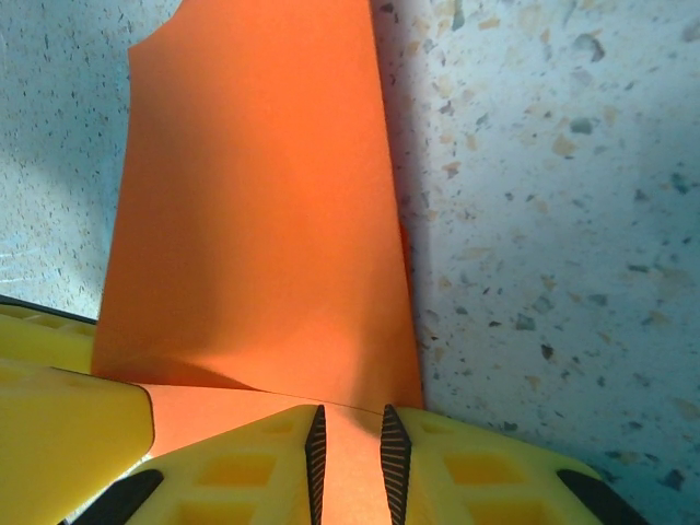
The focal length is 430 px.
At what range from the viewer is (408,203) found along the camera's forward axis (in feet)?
0.269

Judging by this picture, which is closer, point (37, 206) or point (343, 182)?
point (343, 182)

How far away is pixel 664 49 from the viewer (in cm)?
5.4

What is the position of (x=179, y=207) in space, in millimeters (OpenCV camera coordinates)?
(-49, -17, 121)

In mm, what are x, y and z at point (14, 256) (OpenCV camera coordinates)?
(-208, -6, 261)

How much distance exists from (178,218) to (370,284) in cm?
6.6

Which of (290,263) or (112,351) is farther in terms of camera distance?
(112,351)

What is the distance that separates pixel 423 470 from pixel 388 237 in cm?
4.1

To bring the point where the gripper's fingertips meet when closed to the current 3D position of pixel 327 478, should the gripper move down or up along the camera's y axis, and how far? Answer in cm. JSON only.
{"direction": "down", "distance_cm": 1.9}

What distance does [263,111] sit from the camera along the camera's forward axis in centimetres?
9.6

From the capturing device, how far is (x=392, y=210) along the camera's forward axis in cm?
8.2

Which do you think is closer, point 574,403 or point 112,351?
point 574,403

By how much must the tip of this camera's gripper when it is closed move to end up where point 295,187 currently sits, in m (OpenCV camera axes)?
(-0.014, -0.052, 0.001)

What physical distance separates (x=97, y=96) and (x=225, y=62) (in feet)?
0.278

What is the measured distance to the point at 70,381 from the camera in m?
0.087

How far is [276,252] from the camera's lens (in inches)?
4.00

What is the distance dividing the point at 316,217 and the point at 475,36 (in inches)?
1.77

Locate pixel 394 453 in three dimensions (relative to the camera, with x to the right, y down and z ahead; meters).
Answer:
(0.008, 0.036, 0.083)

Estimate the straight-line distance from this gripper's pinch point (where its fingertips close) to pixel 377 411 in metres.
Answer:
0.005

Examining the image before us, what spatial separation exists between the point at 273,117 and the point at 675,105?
0.072 metres

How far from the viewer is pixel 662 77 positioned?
0.181ft

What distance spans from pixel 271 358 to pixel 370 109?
0.213 ft

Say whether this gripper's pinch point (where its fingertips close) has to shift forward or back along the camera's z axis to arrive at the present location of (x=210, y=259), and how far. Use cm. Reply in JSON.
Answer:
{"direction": "forward", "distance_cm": 2.4}

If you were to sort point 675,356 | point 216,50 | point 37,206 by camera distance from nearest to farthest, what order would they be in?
point 675,356 → point 216,50 → point 37,206

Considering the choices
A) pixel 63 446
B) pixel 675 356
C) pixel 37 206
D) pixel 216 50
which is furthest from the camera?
pixel 37 206

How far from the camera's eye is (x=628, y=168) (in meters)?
0.059

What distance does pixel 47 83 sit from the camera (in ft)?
0.598
